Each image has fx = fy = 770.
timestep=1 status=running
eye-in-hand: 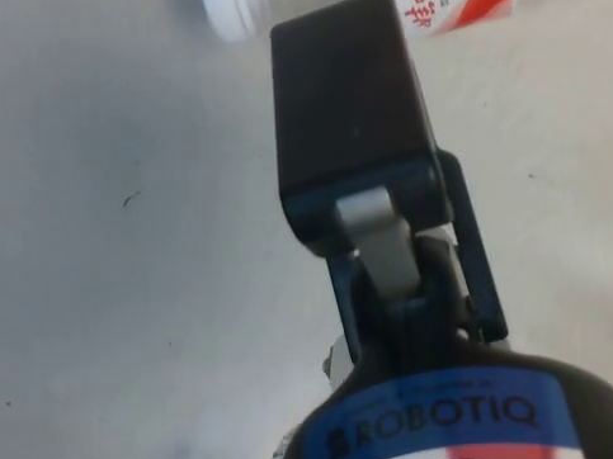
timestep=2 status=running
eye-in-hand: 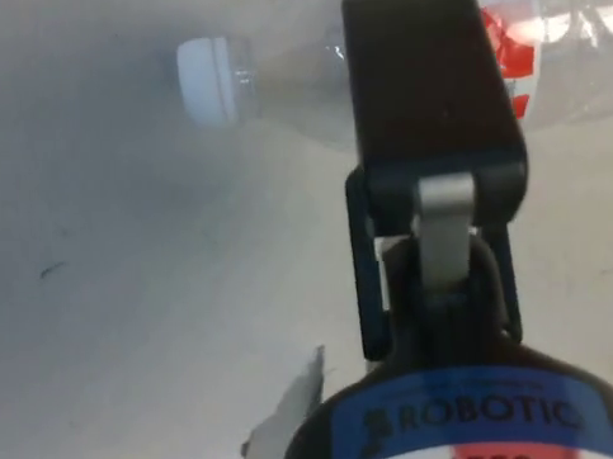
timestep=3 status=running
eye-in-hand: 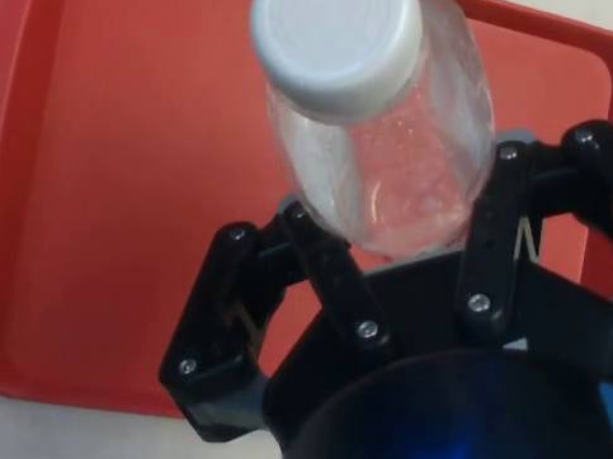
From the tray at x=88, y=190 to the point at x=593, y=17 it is 31.9 cm.
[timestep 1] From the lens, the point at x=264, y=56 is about 38.3 cm away.
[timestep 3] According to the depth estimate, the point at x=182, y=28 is 42.1 cm from the camera.
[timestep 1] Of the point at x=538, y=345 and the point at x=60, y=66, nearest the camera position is the point at x=60, y=66.
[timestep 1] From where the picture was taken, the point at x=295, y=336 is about 52.1 cm away.
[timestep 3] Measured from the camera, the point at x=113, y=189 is 41.1 cm away.
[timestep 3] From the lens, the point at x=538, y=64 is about 47.1 cm away.
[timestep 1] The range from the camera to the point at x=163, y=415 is 56.9 cm.
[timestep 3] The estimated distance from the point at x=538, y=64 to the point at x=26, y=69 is 29.1 cm.
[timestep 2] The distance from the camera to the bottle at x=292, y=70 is 27.2 cm.
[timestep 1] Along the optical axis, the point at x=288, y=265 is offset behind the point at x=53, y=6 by 11.7 cm.
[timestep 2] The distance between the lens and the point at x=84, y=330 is 40.9 cm.
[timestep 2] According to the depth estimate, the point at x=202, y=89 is 27.3 cm from the camera.
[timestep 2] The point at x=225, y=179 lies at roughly 35.6 cm from the camera.
